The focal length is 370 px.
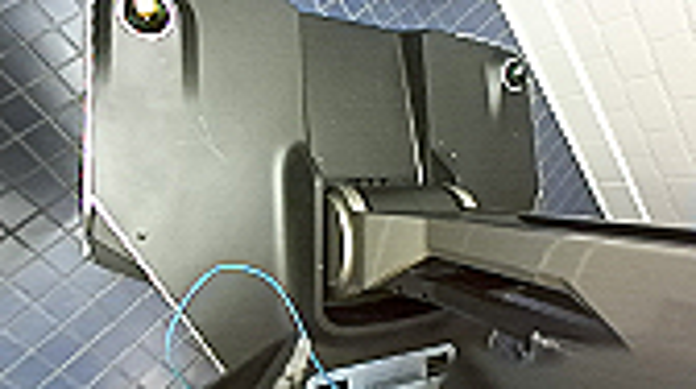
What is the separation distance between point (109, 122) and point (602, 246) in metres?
0.411

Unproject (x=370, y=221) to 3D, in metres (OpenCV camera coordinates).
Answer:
(0.025, 0.016, 0.344)

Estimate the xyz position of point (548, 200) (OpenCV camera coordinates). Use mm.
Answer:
(582, -10, 1048)

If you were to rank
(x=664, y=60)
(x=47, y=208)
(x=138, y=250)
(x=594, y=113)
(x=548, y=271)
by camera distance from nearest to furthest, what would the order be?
(x=548, y=271) < (x=138, y=250) < (x=47, y=208) < (x=664, y=60) < (x=594, y=113)

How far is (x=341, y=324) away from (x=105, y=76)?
356mm

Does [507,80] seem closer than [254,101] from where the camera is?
No

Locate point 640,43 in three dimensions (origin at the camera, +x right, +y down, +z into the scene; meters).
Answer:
(0.665, -0.360, 0.826)

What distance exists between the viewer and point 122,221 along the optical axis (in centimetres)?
35.9

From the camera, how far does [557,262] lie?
0.650 ft

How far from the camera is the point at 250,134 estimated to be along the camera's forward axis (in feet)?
1.372

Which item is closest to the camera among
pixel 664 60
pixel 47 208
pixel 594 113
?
pixel 47 208

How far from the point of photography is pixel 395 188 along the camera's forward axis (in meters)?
0.417

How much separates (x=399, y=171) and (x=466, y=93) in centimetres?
16.5

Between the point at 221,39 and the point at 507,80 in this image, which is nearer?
the point at 221,39

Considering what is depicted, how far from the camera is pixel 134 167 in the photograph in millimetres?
367

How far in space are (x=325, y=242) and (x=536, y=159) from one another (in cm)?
41.8

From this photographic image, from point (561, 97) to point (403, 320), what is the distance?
2.954ft

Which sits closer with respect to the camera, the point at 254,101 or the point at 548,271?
the point at 548,271

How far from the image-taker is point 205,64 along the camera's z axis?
0.404 metres

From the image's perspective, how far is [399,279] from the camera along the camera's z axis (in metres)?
0.325

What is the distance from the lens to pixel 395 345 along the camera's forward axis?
1.561ft

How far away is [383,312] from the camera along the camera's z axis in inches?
18.64

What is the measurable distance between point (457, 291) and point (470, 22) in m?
0.902
